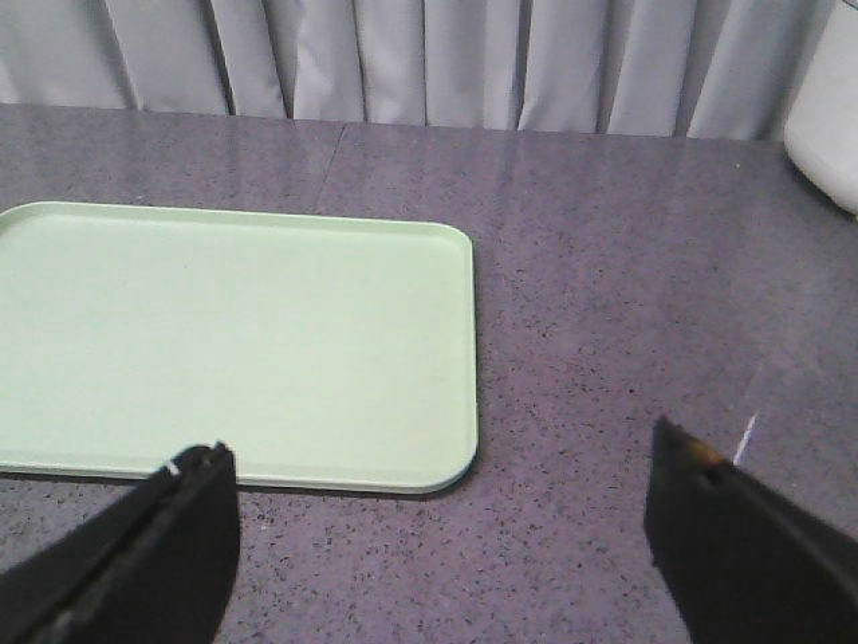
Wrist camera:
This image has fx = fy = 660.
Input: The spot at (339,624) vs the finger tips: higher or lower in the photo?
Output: Lower
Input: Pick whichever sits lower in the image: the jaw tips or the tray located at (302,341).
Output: The jaw tips
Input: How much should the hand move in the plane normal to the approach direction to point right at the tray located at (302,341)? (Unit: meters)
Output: Left by 0.086 metres, down by 0.103 metres
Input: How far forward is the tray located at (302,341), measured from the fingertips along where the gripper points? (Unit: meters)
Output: 0.300 metres
